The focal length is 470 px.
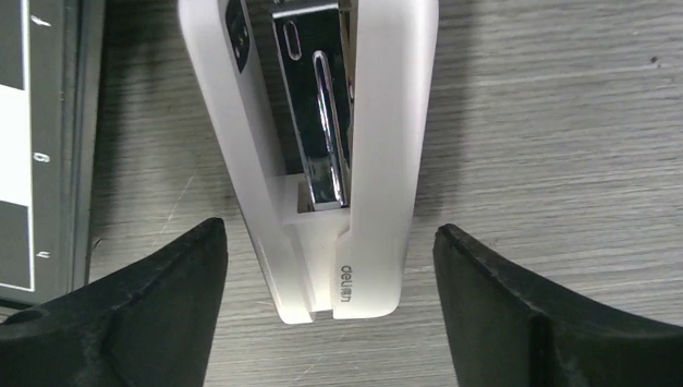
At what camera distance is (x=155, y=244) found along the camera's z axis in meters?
0.162

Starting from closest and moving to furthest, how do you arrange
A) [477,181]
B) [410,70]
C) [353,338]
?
[410,70] < [477,181] < [353,338]

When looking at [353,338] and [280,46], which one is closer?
[280,46]

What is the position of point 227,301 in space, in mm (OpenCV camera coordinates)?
(-44, 41, 182)

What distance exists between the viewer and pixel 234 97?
98 mm

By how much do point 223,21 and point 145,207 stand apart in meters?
0.083

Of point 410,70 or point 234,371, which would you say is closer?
point 410,70

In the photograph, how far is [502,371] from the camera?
8.9 centimetres

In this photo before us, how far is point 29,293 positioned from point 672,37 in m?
0.199

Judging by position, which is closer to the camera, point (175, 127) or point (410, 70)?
point (410, 70)

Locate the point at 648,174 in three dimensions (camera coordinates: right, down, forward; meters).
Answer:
(0.098, -0.006, 0.150)

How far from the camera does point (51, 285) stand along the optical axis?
143 mm

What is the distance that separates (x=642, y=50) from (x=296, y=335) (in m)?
0.156

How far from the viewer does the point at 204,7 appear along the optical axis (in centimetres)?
8.6

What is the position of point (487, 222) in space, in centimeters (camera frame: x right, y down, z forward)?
(4.9, 1.0, 16.0)

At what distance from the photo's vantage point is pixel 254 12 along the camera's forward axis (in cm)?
11.4

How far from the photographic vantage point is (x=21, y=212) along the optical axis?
0.125 metres

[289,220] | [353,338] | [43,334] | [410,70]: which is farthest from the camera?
[353,338]

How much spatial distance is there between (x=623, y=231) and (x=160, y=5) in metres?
0.163

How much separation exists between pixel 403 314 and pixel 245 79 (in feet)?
0.402

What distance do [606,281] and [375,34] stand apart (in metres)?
0.146

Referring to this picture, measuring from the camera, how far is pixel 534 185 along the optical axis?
0.151 m

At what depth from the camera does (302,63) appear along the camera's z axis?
0.106 m
